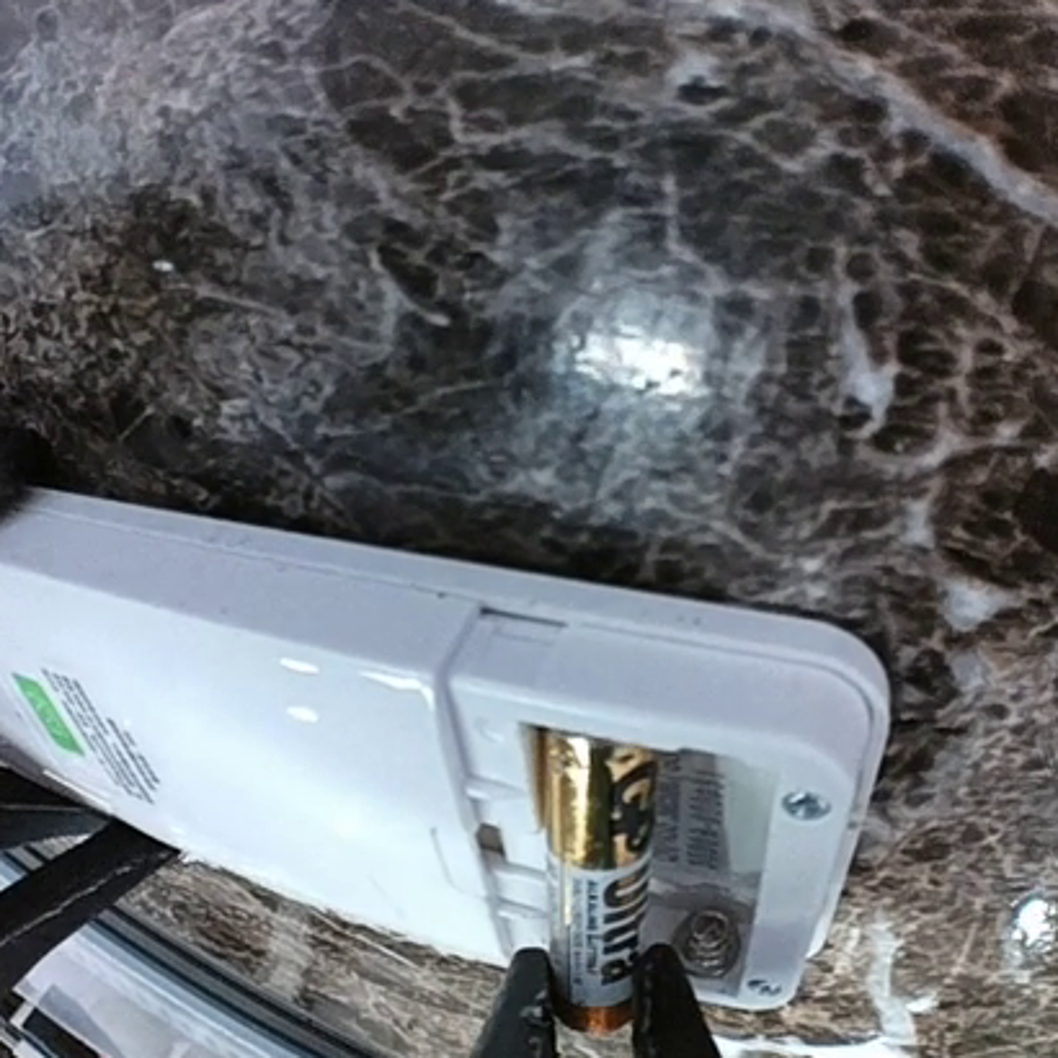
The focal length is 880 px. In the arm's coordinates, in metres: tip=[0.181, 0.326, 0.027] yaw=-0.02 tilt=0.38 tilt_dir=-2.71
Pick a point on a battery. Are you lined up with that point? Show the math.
Battery: pixel (594, 788)
Spot straight below the gripper: (592, 982)
Offset right in the picture ≈ 0.000 m
Offset up in the picture ≈ 0.037 m
Picture right, in the arm's axes = (cos(yaw), sin(yaw)) = (cos(-0.02), sin(-0.02)) = (1.000, -0.020)
Picture up, in the arm's axes = (-sin(yaw), cos(yaw)) = (0.020, 1.000)
Move = offset right × picture right + offset up × picture up = 0.000 × (1.000, -0.020) + 0.037 × (0.020, 1.000) = (0.001, 0.037) m
New position = tip + move = (0.181, 0.326) + (0.001, 0.037) = (0.182, 0.363) m
Length of the move = √(0.001² + 0.037²) = 0.037 m
Lined up (within 0.02 m)? 0.037 ≥ 0.02, so no
